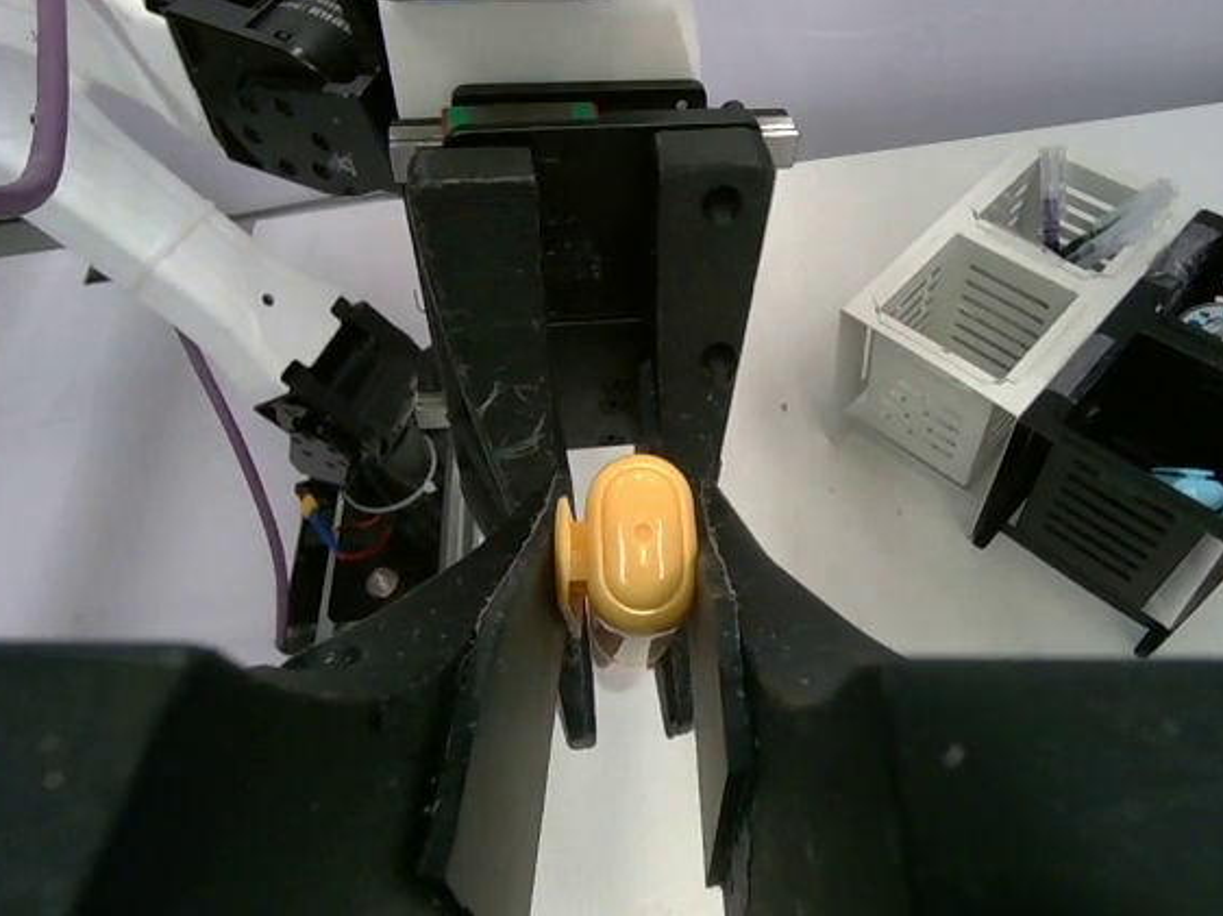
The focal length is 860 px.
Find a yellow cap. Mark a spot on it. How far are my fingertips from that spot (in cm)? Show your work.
Where the fingertips would meet: at (632, 501), depth ≈ 14.9 cm
Yellow cap: at (627, 562), depth ≈ 11.0 cm
Ahead = object depth - fingertip depth = 11.0 - 14.9 = -3.9 cm
Right of the fingertips ≈ 0.1 cm
Down from the fingertips ≈ 0.4 cm
Straight-line distance = √(ahead² + right² + down²) = √((-3.9)² + 0.1² + 0.4²) = 3.9 cm
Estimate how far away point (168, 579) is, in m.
0.56
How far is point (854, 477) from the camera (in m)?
0.54
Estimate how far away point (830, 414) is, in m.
0.57
